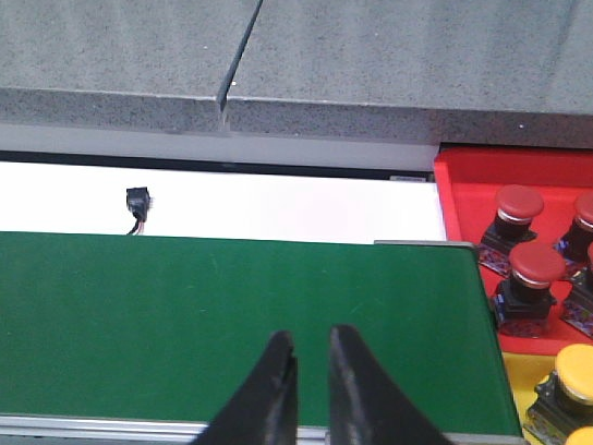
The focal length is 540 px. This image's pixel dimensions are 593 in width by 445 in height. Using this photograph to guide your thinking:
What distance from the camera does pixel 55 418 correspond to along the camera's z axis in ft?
1.004

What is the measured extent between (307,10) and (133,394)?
530 millimetres

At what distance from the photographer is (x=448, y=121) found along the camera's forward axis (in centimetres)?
51.1

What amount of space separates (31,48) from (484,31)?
512mm

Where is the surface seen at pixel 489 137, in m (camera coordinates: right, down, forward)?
(0.188, -0.082, 0.521)

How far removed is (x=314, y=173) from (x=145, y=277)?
10.01 inches

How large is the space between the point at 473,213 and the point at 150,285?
32.1cm

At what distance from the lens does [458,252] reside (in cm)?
39.7

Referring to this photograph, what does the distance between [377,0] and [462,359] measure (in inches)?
21.04

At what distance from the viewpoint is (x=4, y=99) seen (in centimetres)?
54.2

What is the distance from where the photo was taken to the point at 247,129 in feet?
1.765

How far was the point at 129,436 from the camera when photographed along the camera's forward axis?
1.013ft

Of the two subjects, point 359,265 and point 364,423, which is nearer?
point 364,423

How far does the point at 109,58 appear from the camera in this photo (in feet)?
1.893

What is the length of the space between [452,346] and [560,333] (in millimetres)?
137

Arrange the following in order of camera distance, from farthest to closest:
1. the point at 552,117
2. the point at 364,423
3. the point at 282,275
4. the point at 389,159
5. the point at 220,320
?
1. the point at 389,159
2. the point at 552,117
3. the point at 282,275
4. the point at 220,320
5. the point at 364,423

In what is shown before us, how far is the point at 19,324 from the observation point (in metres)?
0.353

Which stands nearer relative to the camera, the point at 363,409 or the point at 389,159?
the point at 363,409

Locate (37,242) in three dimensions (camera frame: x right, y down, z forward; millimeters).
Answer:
(-192, 15, 407)

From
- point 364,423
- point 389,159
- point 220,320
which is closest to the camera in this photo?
point 364,423

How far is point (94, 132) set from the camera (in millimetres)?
555

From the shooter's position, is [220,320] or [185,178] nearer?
[220,320]

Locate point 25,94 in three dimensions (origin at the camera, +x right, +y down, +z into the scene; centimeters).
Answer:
(-26.3, -12.5, 53.4)
